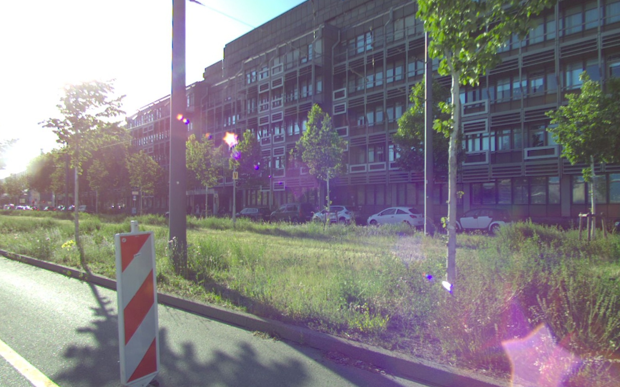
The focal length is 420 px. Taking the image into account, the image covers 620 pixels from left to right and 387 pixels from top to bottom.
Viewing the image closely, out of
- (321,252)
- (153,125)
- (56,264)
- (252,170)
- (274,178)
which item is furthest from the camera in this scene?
(153,125)

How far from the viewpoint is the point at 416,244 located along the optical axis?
14.4 meters

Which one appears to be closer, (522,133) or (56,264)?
(56,264)

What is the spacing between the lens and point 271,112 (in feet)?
164

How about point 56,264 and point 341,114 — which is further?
point 341,114

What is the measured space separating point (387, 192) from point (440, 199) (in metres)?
6.06

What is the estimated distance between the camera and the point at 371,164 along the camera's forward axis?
42.3 m

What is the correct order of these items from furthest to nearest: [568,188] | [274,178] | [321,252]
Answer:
[274,178], [568,188], [321,252]

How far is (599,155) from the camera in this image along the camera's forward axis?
13590 millimetres

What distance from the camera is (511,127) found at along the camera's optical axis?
3361 cm

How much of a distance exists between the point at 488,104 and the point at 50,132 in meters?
31.2

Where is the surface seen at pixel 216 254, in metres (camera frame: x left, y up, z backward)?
(2.17, -1.38, -9.59)

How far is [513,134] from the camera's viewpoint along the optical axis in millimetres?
33594

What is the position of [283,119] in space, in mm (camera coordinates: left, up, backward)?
(3065, 8419, -48430)

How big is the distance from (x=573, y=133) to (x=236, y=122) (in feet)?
151

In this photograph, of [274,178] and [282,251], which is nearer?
[282,251]

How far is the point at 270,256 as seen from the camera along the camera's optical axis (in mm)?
10591

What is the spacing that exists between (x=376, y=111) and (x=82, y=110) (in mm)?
34384

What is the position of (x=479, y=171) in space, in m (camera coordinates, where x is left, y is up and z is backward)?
(-13.81, 1.75, -34.13)

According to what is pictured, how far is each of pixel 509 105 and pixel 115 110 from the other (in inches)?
1212

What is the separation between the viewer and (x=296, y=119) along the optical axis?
4872 cm

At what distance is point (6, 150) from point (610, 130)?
82.9 ft

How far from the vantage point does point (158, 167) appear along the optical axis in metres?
60.1
